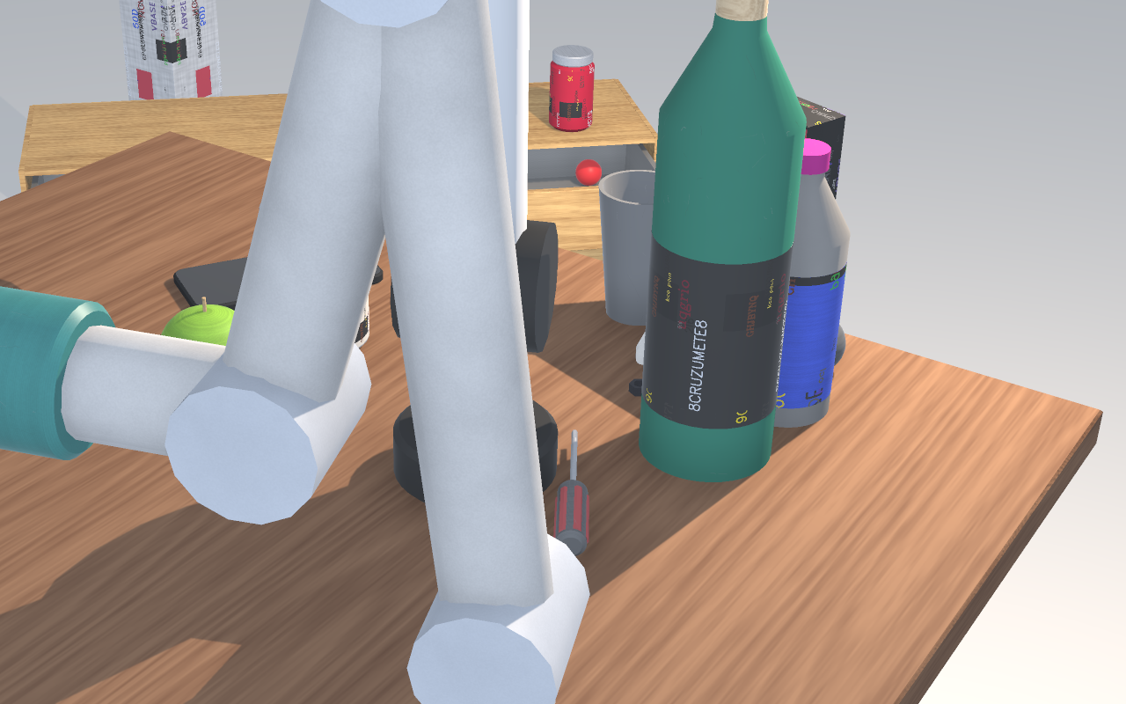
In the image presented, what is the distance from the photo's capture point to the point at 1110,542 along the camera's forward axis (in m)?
2.470

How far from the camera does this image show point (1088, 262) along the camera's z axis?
3.322 m

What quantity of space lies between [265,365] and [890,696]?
467 millimetres

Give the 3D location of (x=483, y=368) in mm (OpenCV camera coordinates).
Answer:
(-26, 5, 546)

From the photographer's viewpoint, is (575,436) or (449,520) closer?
(449,520)

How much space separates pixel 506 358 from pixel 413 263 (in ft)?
0.151

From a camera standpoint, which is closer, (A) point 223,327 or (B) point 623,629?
(B) point 623,629

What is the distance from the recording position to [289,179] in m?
0.527

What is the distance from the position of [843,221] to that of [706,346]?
0.140 m

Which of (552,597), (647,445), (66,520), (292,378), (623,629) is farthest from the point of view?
(647,445)

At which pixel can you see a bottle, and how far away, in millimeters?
(720, 253), 992 millimeters

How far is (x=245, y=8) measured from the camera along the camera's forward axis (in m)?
4.597

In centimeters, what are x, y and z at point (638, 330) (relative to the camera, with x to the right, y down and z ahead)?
(5.6, -1.6, 124.9)

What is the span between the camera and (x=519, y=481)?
572 mm

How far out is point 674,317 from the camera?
3.361 ft

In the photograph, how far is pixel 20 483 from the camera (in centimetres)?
104.4

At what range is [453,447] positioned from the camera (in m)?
0.559

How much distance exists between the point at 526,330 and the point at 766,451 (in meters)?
0.204
